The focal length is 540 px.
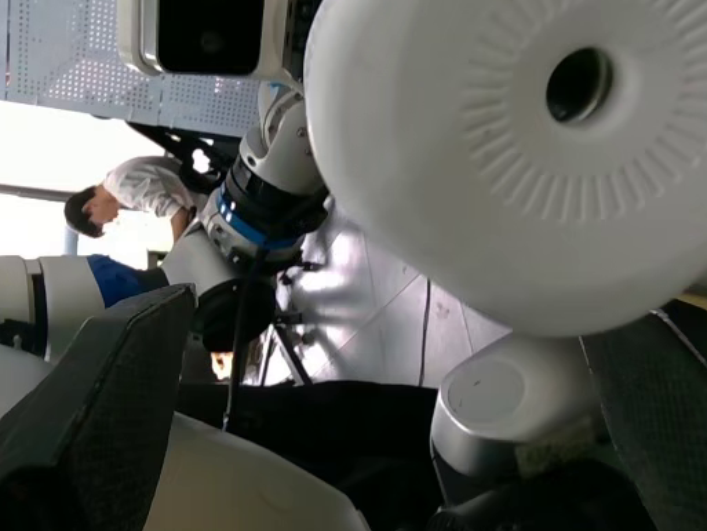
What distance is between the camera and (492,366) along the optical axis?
393mm

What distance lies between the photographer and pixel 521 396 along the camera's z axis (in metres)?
0.367

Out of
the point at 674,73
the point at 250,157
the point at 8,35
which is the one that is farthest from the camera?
the point at 8,35

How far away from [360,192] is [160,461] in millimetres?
55

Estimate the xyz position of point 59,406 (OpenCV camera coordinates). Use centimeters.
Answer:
(-3.6, 1.7, 6.4)

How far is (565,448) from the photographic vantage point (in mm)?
361

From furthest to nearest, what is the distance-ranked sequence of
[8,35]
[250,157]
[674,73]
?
[8,35] > [250,157] > [674,73]

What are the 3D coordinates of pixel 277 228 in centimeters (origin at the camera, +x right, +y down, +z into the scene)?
(-4.7, -2.3, 32.8)

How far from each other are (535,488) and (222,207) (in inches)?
10.30

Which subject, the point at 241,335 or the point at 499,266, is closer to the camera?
the point at 499,266

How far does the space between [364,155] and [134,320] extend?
0.043 m

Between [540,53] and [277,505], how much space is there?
21.6cm

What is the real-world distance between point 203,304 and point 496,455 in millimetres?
216

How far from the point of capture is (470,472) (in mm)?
370

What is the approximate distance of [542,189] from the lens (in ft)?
0.226

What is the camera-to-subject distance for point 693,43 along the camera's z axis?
0.215ft

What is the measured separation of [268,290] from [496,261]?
0.298 m

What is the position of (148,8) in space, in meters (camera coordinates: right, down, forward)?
(-0.067, -0.084, 0.167)

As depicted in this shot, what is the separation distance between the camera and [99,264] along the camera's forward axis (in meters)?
0.318

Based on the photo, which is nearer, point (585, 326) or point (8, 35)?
point (585, 326)

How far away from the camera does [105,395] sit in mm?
67

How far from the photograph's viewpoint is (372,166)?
6.8cm

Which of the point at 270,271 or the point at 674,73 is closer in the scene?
the point at 674,73
